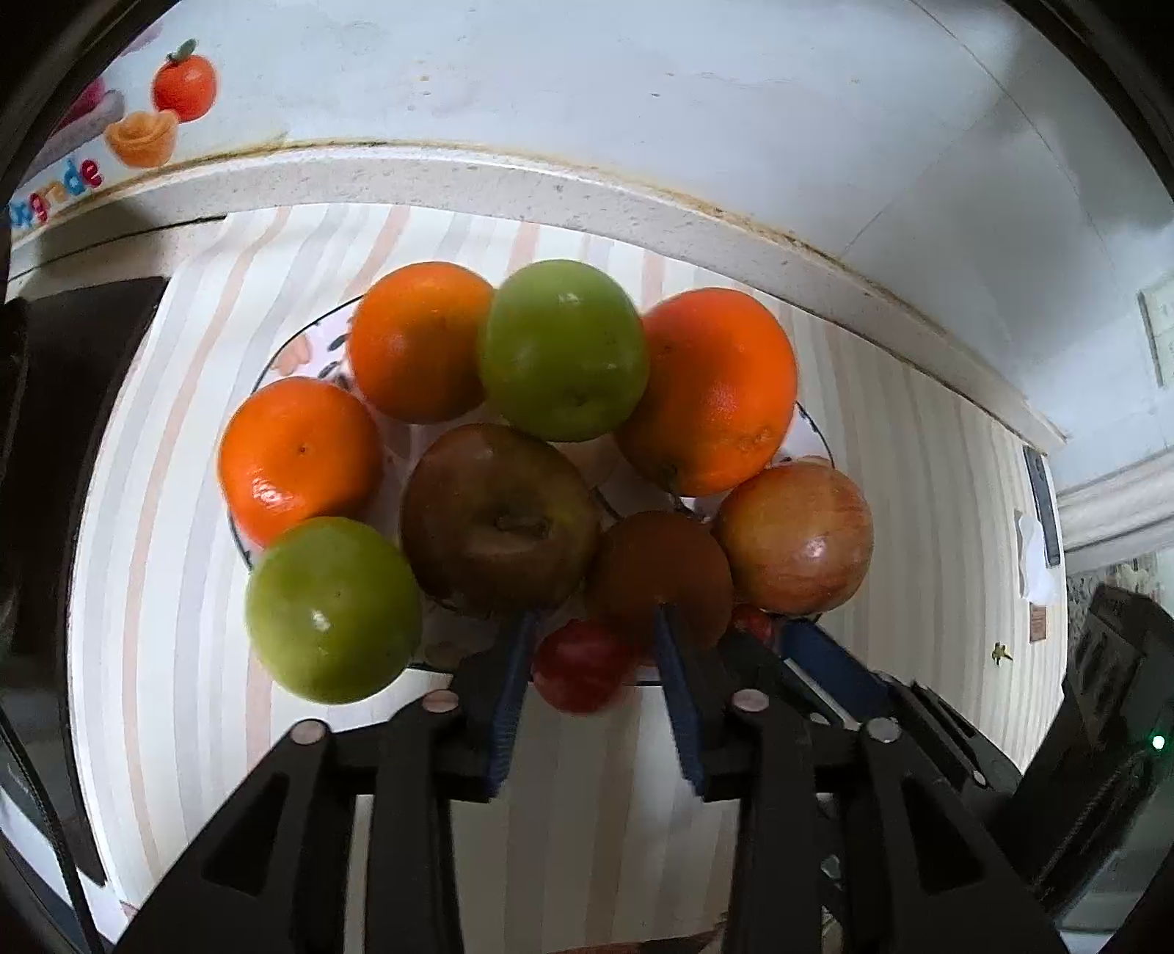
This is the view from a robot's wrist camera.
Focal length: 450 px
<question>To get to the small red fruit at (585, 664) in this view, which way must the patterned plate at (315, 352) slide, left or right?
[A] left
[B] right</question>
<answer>[B] right</answer>
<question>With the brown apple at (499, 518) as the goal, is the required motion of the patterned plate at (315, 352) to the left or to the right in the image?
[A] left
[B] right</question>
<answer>[B] right</answer>
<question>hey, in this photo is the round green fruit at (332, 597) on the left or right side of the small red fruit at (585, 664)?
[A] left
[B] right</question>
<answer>[A] left</answer>
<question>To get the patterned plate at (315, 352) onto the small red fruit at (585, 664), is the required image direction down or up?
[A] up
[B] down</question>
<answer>[B] down</answer>
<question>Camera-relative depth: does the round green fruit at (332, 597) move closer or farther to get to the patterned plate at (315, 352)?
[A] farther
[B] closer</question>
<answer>[A] farther</answer>
